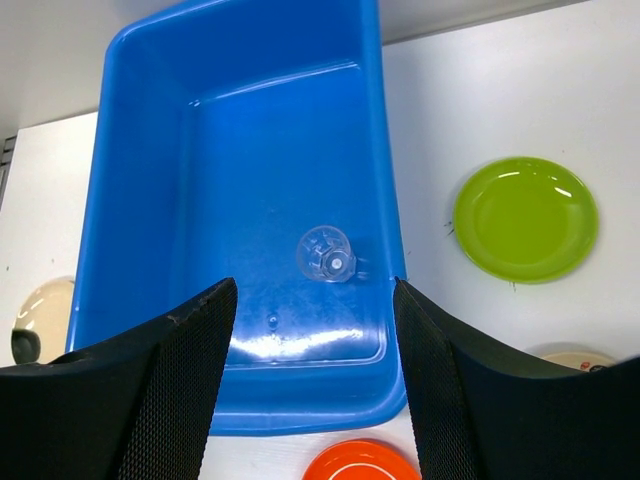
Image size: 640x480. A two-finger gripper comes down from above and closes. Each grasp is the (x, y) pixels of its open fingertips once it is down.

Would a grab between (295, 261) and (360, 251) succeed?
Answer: Yes

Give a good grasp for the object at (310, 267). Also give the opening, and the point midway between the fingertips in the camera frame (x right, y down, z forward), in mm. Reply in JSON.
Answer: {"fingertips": [[295, 269], [354, 235]], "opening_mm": 83, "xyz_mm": [-5, 19, 476]}

